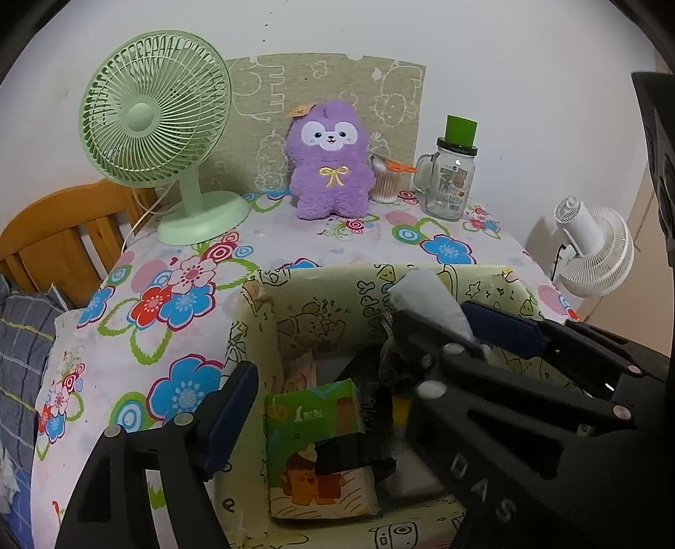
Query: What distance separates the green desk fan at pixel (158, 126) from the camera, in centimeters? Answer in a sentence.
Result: Seen from the camera, the green desk fan at pixel (158, 126) lies at a depth of 22.3 cm.
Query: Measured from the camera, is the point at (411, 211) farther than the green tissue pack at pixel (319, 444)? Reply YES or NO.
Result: YES
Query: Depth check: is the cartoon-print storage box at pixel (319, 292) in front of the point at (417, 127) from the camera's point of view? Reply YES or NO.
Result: YES
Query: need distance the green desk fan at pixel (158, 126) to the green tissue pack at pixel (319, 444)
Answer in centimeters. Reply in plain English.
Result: Straight-line distance, the green desk fan at pixel (158, 126) to the green tissue pack at pixel (319, 444): 34.2 cm.
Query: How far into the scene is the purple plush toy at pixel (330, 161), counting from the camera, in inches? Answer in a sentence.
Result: From where the picture was taken, the purple plush toy at pixel (330, 161) is about 15.4 in away.
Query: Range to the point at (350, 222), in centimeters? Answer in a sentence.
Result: The distance between the lens and the point at (350, 222) is 42.3 cm.
